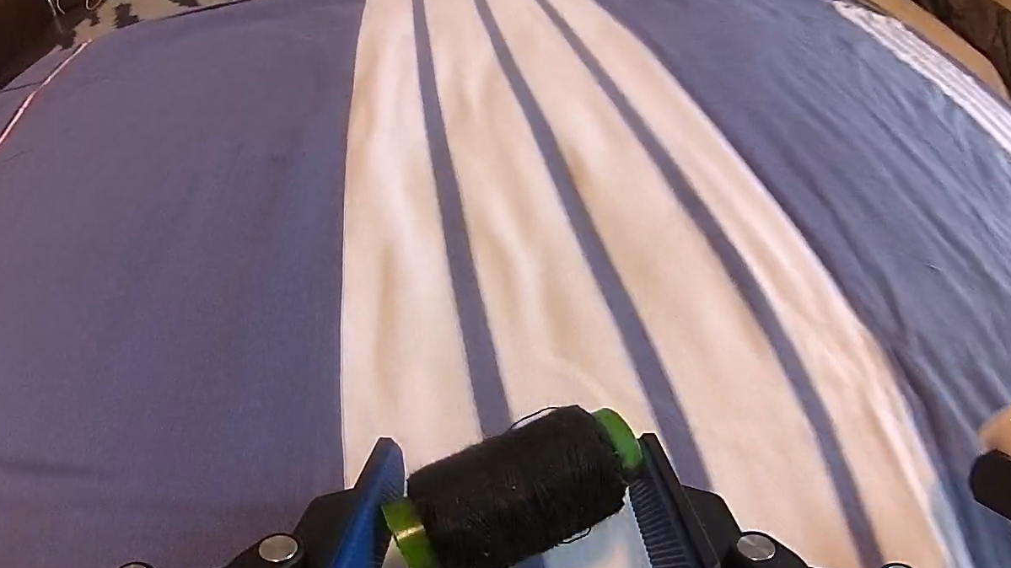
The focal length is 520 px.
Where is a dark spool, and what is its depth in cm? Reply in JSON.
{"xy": [515, 495], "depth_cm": 9.5}
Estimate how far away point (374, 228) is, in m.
0.208
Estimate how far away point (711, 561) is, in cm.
7.5
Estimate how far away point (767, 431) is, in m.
0.154
